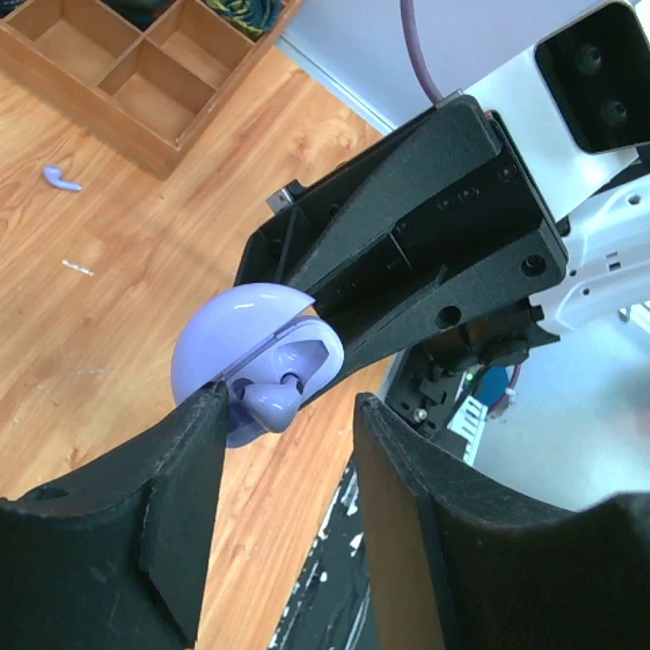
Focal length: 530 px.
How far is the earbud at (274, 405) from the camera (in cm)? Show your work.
Physical size: about 1.5 cm
Opposite edges: (250, 412), (301, 399)
Apparent size = sqrt((301 - 250)^2 + (412 - 399)^2) = 53 px
Distance from the camera = focal length * physical size / apparent size = 530 * 1.5 / 53 = 15.0 cm
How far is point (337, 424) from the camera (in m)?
0.499
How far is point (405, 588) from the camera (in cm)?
7.8
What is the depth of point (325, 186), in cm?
20.1
